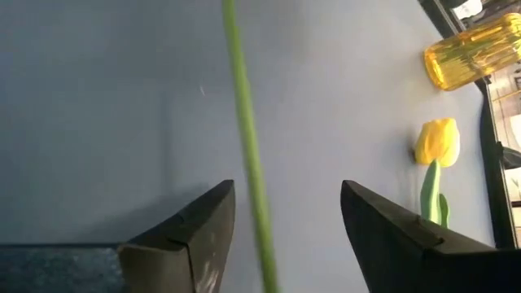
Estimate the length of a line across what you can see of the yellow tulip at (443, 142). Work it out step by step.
Actual span ≈ 3.6 cm
Edge pixels: (417, 142), (459, 142)
Span in the image = 459 - 417 = 42 px
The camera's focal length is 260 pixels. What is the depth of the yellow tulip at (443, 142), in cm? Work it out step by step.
Depth = focal length * actual span / span in the image = 260 * 3.6 / 42 = 22.3 cm
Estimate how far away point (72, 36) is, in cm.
9.9
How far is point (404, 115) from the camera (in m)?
0.27
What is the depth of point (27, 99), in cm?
8.6
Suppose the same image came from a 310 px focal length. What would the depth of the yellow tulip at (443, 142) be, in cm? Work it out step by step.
Depth = focal length * actual span / span in the image = 310 * 3.6 / 42 = 26.6 cm
